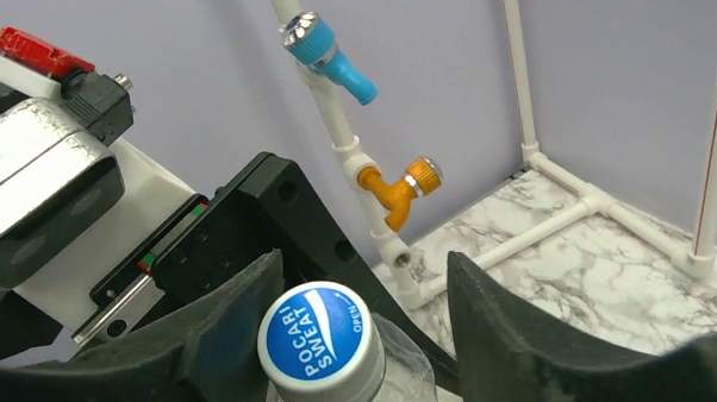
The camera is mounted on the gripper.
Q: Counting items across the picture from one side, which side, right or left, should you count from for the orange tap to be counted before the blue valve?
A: right
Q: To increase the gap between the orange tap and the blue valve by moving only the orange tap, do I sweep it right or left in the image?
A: right
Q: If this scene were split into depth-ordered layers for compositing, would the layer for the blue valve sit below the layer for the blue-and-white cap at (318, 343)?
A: yes
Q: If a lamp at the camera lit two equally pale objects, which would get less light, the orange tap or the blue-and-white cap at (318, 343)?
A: the orange tap
